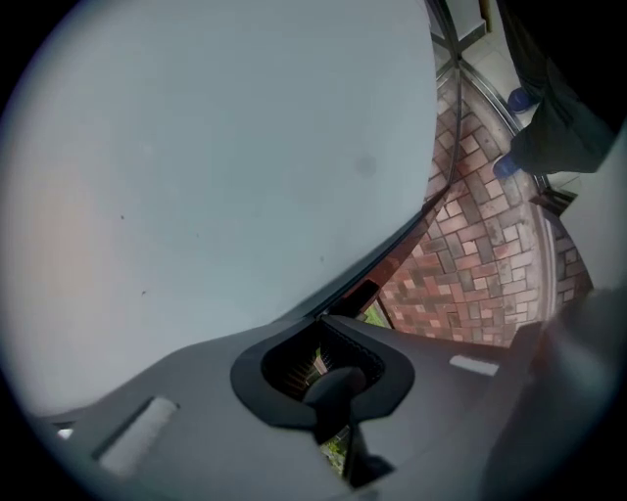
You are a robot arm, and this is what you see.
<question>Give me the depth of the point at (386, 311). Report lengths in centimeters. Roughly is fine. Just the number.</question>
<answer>146</answer>
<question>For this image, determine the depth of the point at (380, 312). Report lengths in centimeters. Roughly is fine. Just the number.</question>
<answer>150</answer>
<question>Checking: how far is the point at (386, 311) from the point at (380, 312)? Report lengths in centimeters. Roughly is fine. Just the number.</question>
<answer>7</answer>
